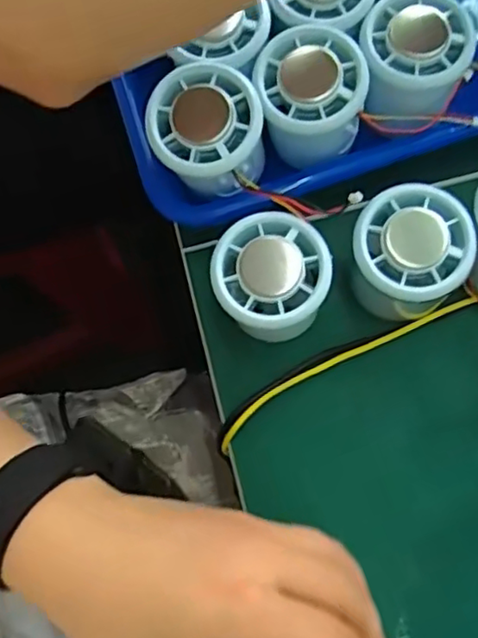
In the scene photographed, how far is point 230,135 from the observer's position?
31.0cm

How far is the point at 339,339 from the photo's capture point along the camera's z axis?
34.0 centimetres

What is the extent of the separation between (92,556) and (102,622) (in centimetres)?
2.4

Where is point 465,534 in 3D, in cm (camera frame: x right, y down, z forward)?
(11.8, 11.2, 31.7)

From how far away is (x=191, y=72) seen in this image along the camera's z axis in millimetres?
315

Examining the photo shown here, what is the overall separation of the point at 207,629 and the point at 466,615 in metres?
0.16

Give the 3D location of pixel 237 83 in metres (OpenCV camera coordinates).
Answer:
(0.000, -0.116, 0.316)

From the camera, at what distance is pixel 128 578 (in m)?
0.23

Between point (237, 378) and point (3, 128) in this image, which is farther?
point (3, 128)

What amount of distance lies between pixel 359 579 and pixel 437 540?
0.08 m

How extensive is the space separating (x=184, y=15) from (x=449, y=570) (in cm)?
28.4

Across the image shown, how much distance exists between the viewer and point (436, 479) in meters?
0.32

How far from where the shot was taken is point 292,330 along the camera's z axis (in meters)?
0.34

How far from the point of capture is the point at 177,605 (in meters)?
0.22

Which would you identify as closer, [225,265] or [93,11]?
[93,11]

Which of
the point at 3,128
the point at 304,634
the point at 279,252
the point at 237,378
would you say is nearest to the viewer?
the point at 304,634

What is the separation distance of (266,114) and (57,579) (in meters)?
0.23

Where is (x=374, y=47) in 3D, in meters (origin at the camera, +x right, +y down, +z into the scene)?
(0.070, -0.138, 0.321)

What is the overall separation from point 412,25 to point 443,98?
0.319 ft

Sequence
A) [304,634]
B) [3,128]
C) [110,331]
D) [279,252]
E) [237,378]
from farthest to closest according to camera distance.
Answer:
[110,331] > [3,128] > [237,378] > [279,252] > [304,634]

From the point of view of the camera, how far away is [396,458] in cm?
32.7

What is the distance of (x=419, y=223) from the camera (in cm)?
29.8
